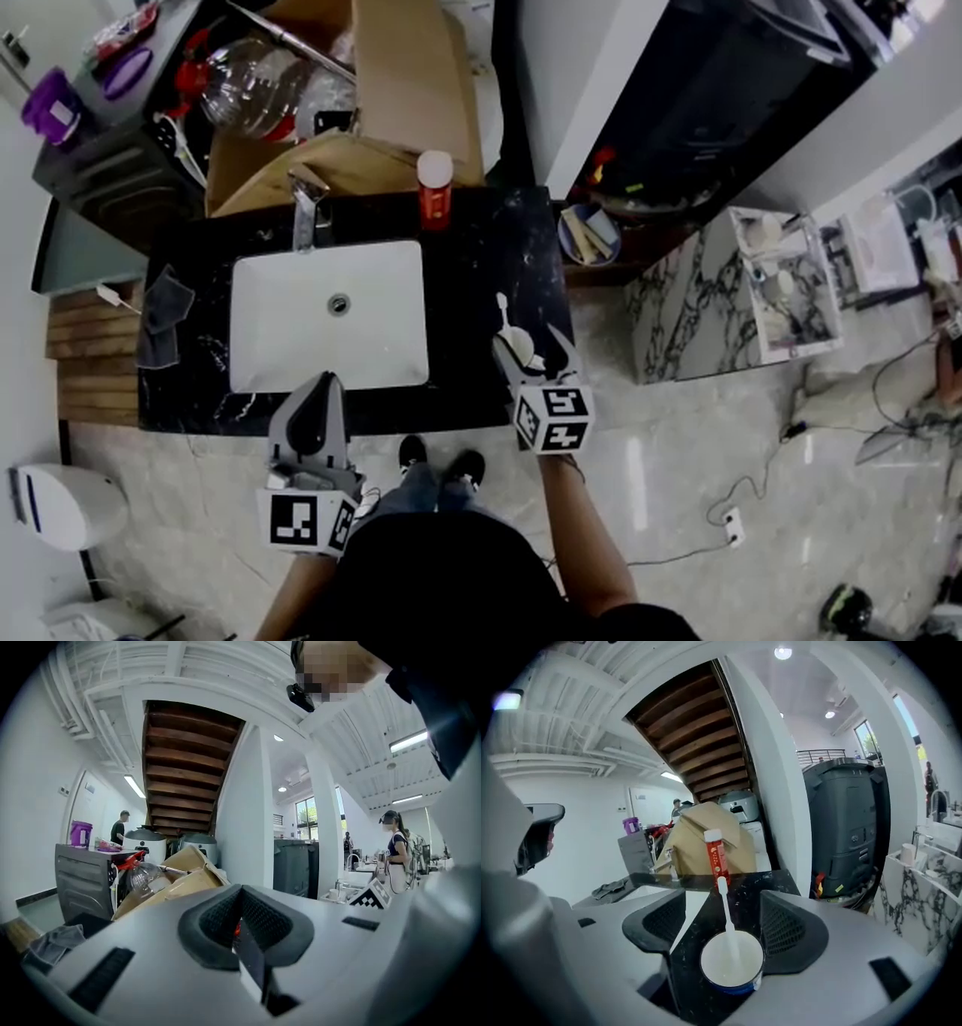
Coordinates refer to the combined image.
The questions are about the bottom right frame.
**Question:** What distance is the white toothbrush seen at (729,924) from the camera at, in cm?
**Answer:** 13.5 centimetres

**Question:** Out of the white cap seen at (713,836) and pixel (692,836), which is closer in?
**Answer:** the white cap seen at (713,836)

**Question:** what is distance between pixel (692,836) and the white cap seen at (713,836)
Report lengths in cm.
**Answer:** 12.5 centimetres

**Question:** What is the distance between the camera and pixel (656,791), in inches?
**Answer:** 109.0 inches

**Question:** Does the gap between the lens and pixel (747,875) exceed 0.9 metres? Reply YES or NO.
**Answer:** NO

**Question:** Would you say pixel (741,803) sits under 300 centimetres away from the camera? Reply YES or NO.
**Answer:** YES

